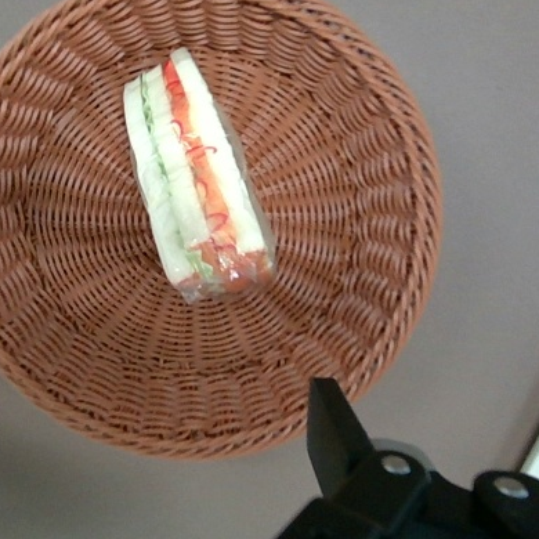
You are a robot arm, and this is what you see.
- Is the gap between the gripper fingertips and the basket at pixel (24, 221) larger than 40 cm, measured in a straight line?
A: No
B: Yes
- A
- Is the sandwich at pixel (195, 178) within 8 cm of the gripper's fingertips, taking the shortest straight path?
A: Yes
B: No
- B
